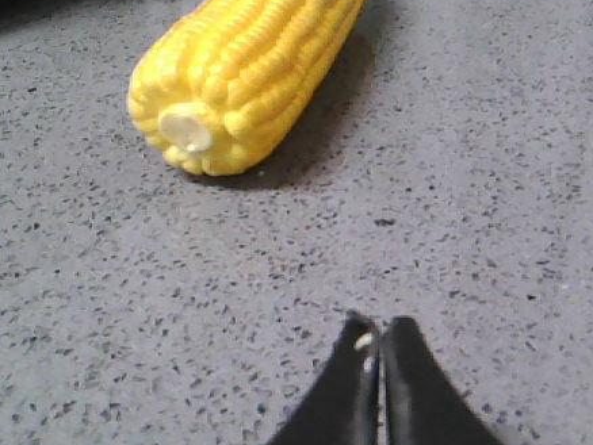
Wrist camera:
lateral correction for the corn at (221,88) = left
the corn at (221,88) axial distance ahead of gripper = 92 mm
